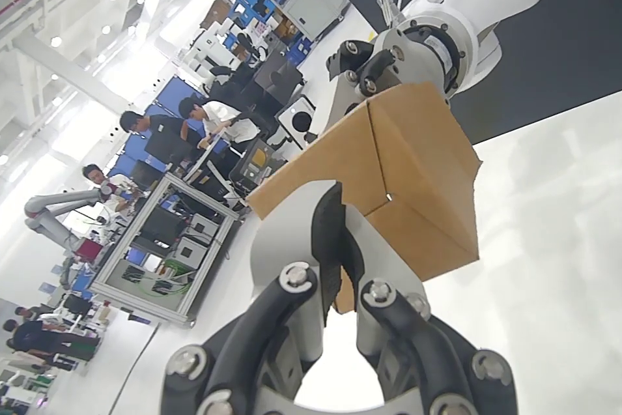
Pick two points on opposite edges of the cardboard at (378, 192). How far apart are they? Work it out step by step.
True size ≈ 8.0 cm
Endpoints: (329, 129), (441, 273)
Size in pixels = √((441 - 329)² + (273 - 129)²) = 182 px
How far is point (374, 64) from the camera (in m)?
0.183
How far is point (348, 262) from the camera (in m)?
0.115
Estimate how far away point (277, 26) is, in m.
5.592
